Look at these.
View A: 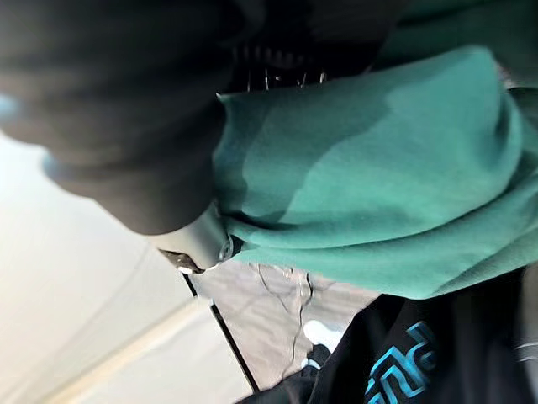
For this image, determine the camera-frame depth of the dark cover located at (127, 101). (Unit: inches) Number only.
2.4

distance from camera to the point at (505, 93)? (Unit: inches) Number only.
3.1

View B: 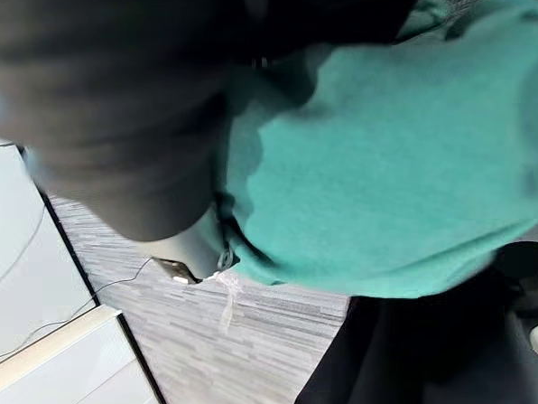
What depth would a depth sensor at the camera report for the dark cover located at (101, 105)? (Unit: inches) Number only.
2.6

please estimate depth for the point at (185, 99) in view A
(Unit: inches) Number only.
2.8

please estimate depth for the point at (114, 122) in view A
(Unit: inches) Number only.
2.5

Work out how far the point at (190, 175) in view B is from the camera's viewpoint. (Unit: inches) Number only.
3.7

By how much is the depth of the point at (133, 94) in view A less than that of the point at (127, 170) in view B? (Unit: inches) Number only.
0.8

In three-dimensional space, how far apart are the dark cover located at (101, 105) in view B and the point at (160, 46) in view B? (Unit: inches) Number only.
1.1

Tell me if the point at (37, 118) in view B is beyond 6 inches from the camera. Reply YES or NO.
NO

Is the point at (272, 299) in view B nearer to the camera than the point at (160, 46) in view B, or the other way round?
point at (160, 46) in view B

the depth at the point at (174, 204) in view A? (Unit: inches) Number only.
3.8

